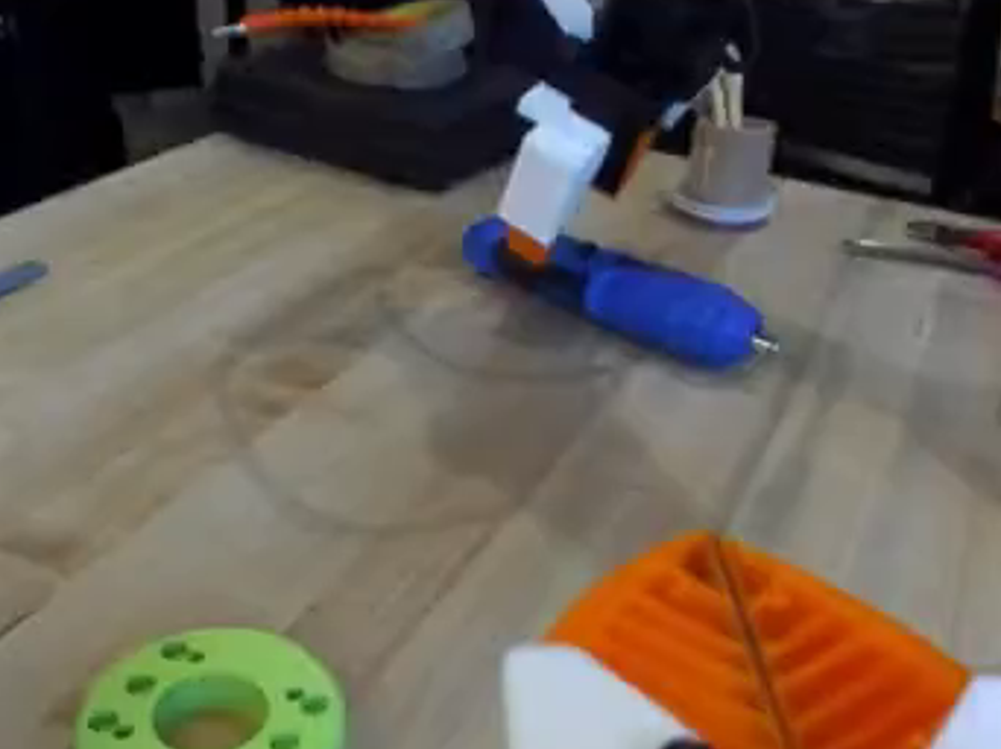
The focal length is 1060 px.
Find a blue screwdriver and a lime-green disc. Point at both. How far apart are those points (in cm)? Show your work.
Blue screwdriver: at (668, 311), depth ~ 60.4 cm
Lime-green disc: at (212, 691), depth ~ 37.5 cm
Difference across the image ~ 27.3 cm
Depth difference = 60.4 - 37.5 = 22.9 cm
Distance = sqrt(difference across the image**2 + depth difference**2) = sqrt(27.3**2 + 22.9**2) = 35.6 cm
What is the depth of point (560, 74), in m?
0.56
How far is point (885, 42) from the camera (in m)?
1.57
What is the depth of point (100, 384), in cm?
56.6
